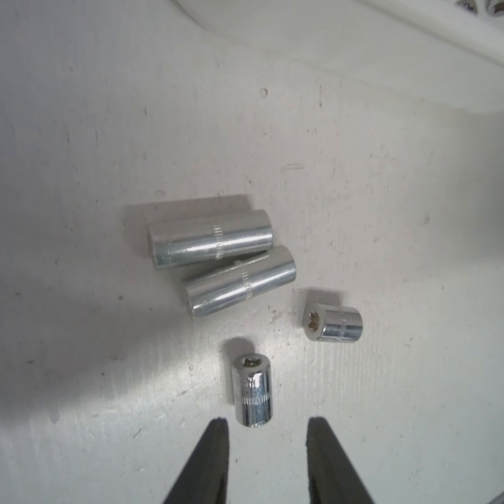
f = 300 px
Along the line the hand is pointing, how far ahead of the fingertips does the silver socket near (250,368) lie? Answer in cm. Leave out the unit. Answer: 3.6
